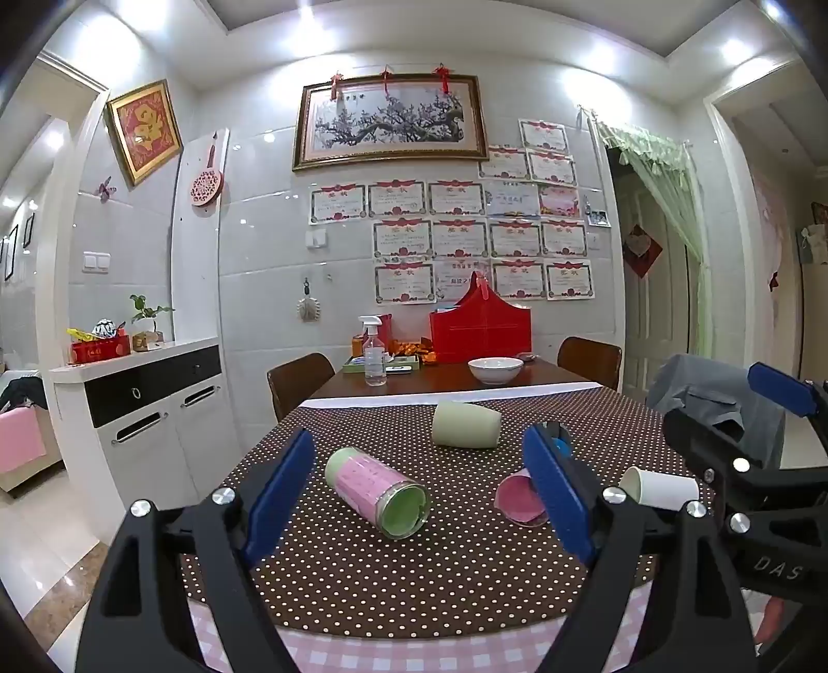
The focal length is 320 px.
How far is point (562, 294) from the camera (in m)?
1.474
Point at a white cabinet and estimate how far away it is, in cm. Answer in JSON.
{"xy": [150, 404], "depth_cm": 87.9}
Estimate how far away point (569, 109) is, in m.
1.336
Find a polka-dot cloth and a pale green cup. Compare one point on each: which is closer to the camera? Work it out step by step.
Polka-dot cloth: pixel (415, 585), depth ~ 23.2 cm
Pale green cup: pixel (464, 425), depth ~ 49.8 cm
Depths: 23.2 < 49.8
Closer to the camera: polka-dot cloth
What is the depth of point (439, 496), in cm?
38.4
